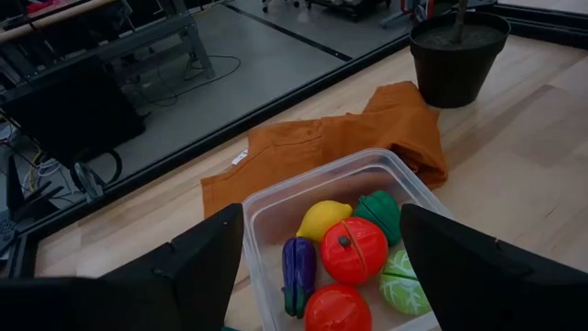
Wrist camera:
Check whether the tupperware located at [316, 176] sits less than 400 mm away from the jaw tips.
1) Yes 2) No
1
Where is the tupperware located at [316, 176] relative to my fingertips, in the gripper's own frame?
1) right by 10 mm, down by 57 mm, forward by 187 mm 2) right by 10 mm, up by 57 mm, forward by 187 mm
1
